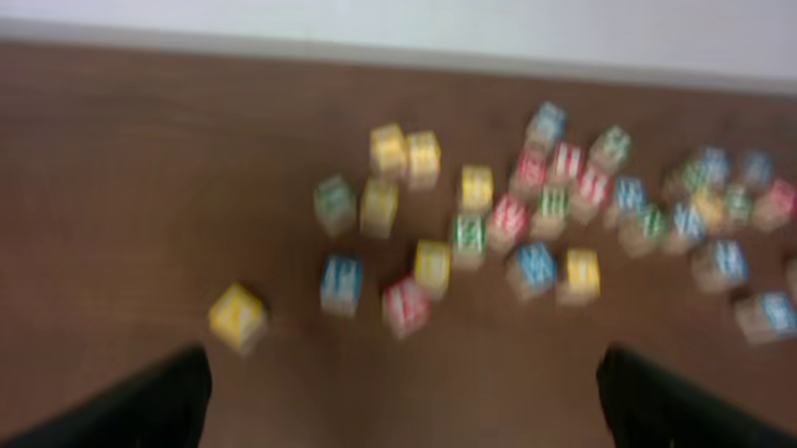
the on-screen vertical direction for getting the yellow cube @ (389, 144) to the block @ (237, 315) is down
The correct sideways move for the gripper to line up with the block @ (237, 315) is to the left.
Horizontal move in the image needed to bring the block @ (237, 315) to the yellow cube @ (389, 144): right.
